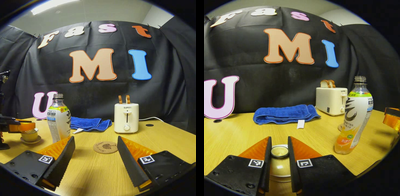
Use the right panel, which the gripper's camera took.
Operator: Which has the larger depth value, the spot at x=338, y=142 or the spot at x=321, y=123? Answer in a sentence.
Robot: Of the spot at x=338, y=142 and the spot at x=321, y=123, the camera is farther from the spot at x=321, y=123.
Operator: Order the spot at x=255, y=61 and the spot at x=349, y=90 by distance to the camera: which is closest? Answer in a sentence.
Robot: In the comparison between the spot at x=255, y=61 and the spot at x=349, y=90, the closer to the camera is the spot at x=255, y=61.
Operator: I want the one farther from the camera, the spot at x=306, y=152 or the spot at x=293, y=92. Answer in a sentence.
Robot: Depth comparison of the spot at x=306, y=152 and the spot at x=293, y=92: the farther is the spot at x=293, y=92.
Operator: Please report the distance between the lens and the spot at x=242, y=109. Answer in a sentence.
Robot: The photo places the spot at x=242, y=109 at a depth of 450 millimetres.
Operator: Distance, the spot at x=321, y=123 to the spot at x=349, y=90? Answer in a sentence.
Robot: The vector from the spot at x=321, y=123 to the spot at x=349, y=90 has a length of 513 millimetres.
